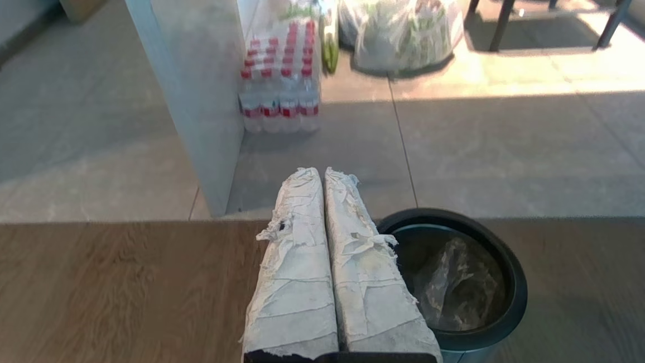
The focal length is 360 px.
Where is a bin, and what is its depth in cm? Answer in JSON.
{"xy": [514, 301], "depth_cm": 42.9}
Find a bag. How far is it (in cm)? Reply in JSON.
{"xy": [453, 290], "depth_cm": 52.8}
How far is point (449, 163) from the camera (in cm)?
106.8
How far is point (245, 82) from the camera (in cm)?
112.0
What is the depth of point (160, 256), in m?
0.93
